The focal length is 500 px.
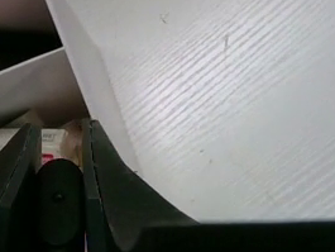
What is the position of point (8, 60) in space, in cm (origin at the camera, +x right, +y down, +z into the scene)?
(-8.6, -3.5, 26.2)

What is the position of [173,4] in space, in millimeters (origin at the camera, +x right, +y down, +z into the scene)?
(4, -78, 321)

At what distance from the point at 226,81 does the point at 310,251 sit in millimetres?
278

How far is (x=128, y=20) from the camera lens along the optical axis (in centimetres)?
32.2

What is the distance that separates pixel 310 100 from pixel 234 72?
45mm

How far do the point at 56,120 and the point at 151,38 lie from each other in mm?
84

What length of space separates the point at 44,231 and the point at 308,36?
0.779 feet

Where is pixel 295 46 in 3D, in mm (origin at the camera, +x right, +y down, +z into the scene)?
(75, -48, 310)

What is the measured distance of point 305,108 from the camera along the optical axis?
0.998 feet

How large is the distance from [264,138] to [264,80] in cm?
3.4

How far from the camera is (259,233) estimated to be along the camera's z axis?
1.40 inches

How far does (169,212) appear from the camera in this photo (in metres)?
0.084

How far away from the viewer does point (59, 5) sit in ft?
0.710

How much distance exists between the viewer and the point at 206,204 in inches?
11.85

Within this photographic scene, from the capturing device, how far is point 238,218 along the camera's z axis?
298mm

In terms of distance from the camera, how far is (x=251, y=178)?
0.988 ft

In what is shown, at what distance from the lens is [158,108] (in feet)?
1.023
